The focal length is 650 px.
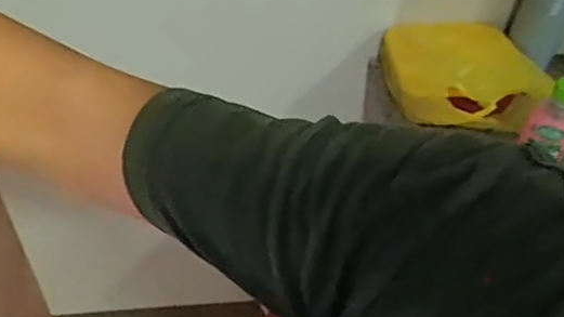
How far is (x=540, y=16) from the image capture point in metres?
1.020

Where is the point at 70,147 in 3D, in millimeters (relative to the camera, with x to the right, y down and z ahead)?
(-116, -6, 354)

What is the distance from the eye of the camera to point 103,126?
35.4cm

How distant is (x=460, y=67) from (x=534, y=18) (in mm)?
219

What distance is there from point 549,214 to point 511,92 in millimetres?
682

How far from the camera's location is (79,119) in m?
0.349

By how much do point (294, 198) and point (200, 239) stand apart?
0.062 meters

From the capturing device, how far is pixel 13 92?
332 millimetres

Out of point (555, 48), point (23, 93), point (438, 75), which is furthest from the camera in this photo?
point (555, 48)

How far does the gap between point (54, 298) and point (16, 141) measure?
4.318 feet

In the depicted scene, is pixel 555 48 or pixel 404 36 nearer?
pixel 404 36

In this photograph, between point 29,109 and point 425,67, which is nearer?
point 29,109

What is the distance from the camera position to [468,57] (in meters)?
0.906

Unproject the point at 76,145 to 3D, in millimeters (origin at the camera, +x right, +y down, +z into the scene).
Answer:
(-113, -7, 354)

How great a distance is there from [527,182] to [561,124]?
57.0cm

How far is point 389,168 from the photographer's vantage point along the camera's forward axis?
27.5 cm

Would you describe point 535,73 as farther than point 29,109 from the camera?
Yes

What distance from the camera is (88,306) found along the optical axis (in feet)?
5.166

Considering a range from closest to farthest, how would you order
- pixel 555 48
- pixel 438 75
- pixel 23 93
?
pixel 23 93 → pixel 438 75 → pixel 555 48

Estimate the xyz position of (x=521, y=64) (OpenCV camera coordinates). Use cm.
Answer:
(33.9, -13.3, 92.6)

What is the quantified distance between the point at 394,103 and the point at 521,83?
0.179 meters

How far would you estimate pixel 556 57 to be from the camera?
3.639 feet

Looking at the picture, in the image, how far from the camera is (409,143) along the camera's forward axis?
28.2 cm
